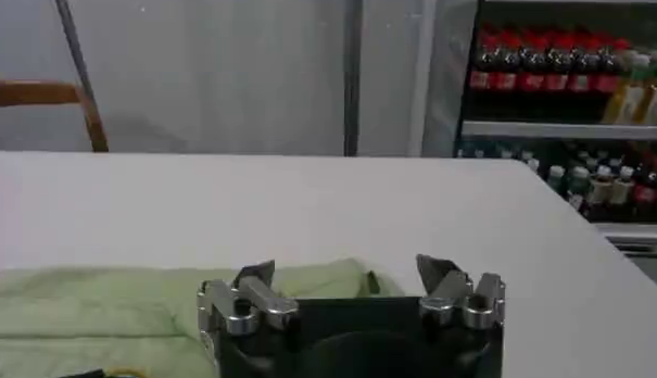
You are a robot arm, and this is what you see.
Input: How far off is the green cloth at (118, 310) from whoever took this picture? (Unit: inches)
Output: 13.6
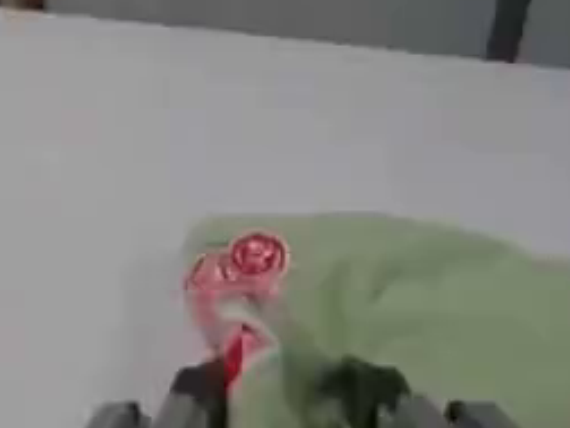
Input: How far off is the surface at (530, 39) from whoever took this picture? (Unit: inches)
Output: 64.8
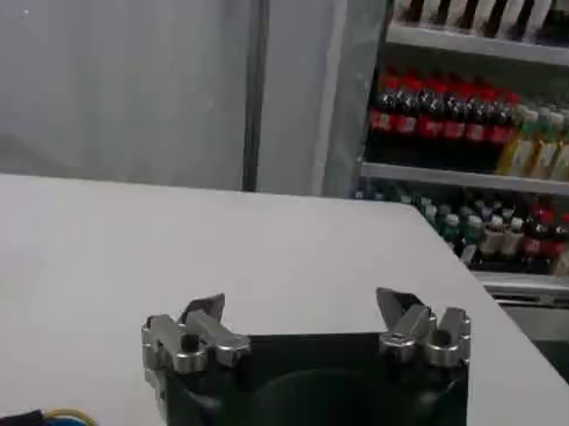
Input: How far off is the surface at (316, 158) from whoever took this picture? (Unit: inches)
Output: 65.6
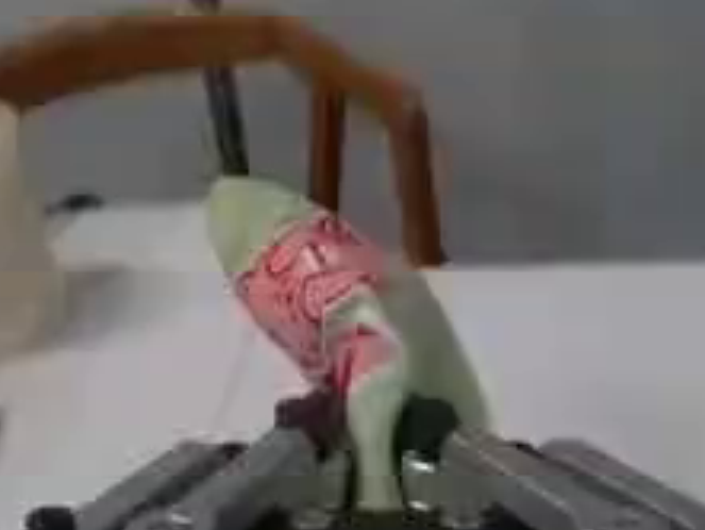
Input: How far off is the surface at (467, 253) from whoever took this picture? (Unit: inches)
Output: 72.6
